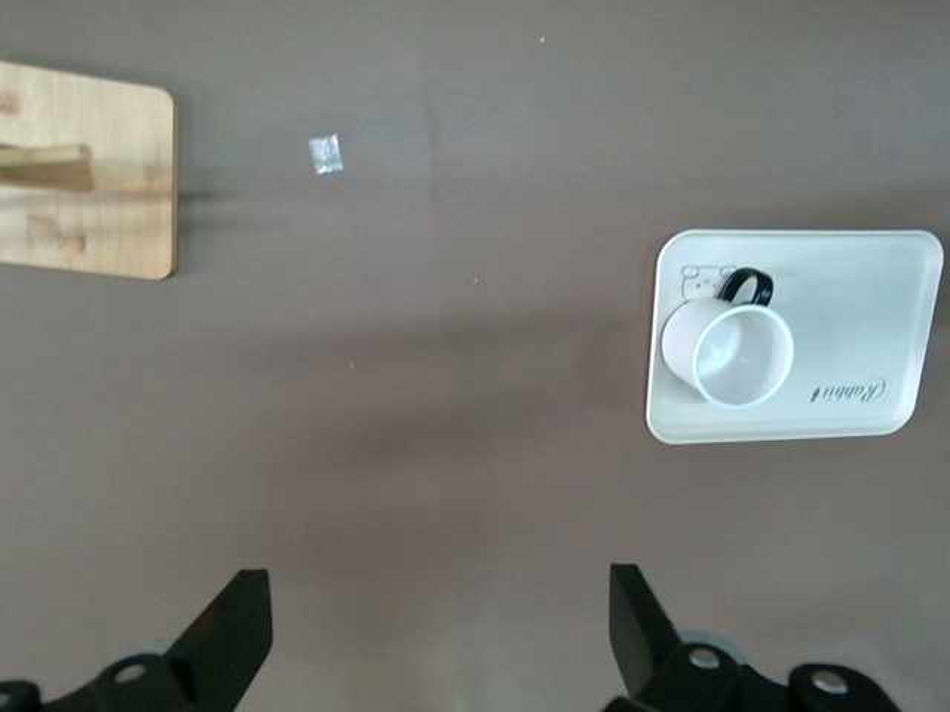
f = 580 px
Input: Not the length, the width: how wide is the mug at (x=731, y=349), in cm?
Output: around 10.2 centimeters
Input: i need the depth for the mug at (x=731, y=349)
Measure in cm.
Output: around 59.4 centimeters
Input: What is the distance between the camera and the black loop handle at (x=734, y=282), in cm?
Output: around 55.4 centimeters
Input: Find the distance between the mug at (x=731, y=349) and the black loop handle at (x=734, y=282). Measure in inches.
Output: around 3.0 inches
